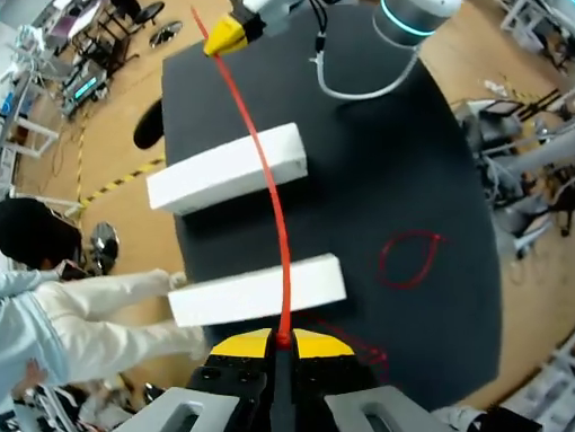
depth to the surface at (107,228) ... 1.35 metres
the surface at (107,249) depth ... 1.33 metres
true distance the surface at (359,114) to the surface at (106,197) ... 1.78 metres
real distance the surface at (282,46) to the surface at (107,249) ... 1.64 metres
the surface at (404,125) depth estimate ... 0.45 metres
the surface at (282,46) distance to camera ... 0.51 metres
